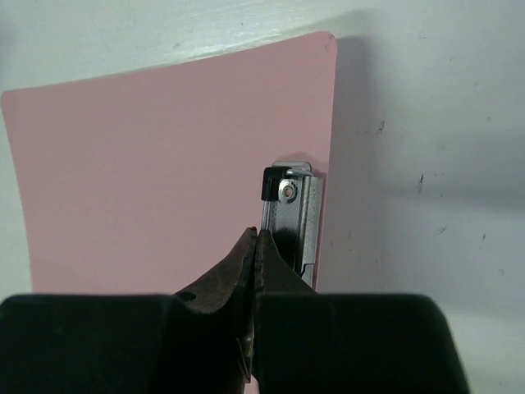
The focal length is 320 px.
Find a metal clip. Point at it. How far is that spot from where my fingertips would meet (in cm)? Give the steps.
Where the fingertips would meet: at (257, 235), depth ≈ 14.9 cm
Metal clip: at (292, 190), depth ≈ 14.6 cm
Forward = object depth − fingertip depth = 14.6 − 14.9 = -0.3 cm
Right of the fingertips ≈ 1.6 cm
Down from the fingertips ≈ -2.0 cm
Straight-line distance = √(forward² + right² + down²) = √((-0.3)² + 1.6² + (-2.0)²) = 2.6 cm
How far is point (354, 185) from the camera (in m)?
0.19
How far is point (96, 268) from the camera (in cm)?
30.4
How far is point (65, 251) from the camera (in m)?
0.32
